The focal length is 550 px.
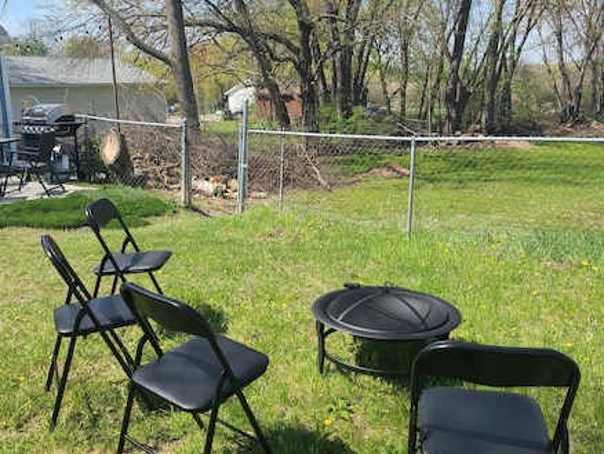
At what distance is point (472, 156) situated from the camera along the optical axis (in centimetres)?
1612

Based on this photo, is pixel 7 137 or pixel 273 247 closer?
pixel 273 247

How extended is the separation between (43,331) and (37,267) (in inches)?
67.1

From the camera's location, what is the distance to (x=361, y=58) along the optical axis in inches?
710

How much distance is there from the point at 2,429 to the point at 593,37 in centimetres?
3406

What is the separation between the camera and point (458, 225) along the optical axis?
7416 millimetres

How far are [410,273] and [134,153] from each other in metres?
7.88

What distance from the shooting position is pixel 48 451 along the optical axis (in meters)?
2.63

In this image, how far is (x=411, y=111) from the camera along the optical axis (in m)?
24.6

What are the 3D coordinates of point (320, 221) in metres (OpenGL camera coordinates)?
(0.24, 0.07, -7.05)

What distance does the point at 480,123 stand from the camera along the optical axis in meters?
22.1

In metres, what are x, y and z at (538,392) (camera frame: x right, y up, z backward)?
(1.29, -0.90, -2.96)

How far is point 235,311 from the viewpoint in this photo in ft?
13.8

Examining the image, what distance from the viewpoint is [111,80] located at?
29.1 m

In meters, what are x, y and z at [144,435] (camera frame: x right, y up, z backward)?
(-0.77, -1.02, -2.74)

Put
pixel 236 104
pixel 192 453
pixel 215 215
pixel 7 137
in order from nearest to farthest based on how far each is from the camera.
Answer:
pixel 192 453 → pixel 215 215 → pixel 7 137 → pixel 236 104

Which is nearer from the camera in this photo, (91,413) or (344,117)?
(91,413)

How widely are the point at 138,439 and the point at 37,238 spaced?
465 cm

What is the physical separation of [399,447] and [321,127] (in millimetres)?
12161

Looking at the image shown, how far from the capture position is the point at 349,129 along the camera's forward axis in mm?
14390

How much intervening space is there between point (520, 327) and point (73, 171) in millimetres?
9979

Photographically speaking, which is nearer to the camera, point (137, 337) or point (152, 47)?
point (137, 337)

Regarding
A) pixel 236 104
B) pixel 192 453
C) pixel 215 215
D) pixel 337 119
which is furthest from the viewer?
pixel 236 104
